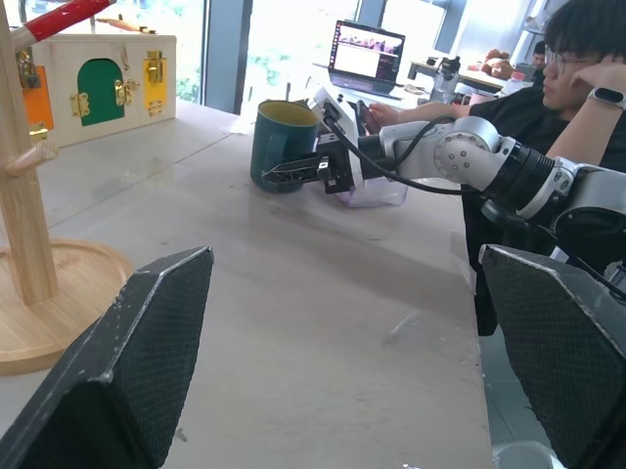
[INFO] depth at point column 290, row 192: 19 inches.
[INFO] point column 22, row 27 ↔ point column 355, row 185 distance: 11 inches.
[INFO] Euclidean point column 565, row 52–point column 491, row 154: 28 inches.
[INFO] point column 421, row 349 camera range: 12 inches.
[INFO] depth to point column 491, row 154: 13 inches.
